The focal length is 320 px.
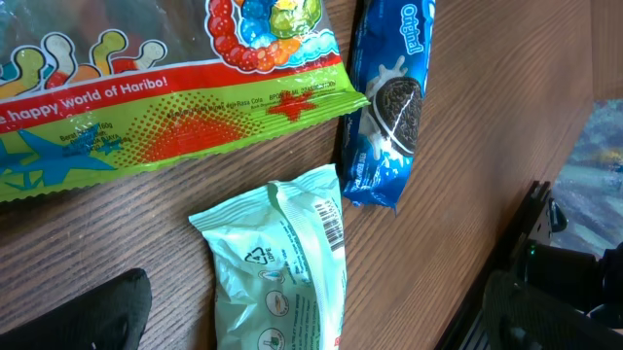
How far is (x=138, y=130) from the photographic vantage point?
0.112 metres

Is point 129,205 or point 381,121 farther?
point 381,121

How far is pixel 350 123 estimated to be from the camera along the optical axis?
0.645 feet

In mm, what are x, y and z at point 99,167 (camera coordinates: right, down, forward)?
(-71, -3, 105)

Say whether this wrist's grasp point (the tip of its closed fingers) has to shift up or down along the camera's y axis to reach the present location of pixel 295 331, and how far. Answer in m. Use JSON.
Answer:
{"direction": "down", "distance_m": 0.038}

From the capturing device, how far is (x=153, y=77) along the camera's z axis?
0.344ft

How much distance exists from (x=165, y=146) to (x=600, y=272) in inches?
15.37

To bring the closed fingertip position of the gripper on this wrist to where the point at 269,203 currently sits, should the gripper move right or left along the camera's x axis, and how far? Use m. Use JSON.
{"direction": "left", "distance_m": 0.019}

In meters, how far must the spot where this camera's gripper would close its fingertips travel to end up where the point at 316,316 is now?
0.053

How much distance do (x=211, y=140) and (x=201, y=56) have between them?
0.030 m

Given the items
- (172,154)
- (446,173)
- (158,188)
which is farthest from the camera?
(446,173)

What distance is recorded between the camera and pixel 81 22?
9.1 centimetres

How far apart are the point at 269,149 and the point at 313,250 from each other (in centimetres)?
6.4

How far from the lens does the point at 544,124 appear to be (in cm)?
48.0

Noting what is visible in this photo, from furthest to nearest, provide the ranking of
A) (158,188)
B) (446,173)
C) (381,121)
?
(446,173), (381,121), (158,188)

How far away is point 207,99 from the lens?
0.115 m

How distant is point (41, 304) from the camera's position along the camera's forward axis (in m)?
0.116

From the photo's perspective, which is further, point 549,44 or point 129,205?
point 549,44

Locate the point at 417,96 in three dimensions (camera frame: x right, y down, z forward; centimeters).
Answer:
(6.3, -4.7, 18.9)

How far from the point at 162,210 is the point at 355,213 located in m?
0.129

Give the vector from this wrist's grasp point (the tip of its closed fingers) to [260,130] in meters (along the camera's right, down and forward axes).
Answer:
(-0.019, -0.051, 0.026)

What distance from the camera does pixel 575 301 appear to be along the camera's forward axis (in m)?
0.311

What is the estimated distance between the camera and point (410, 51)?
19.0 cm

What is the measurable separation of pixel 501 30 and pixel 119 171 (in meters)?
0.414

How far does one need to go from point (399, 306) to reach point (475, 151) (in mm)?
185

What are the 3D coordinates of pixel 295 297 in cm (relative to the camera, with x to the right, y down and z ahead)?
(-0.8, 5.5, 14.4)

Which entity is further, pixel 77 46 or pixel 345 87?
pixel 345 87
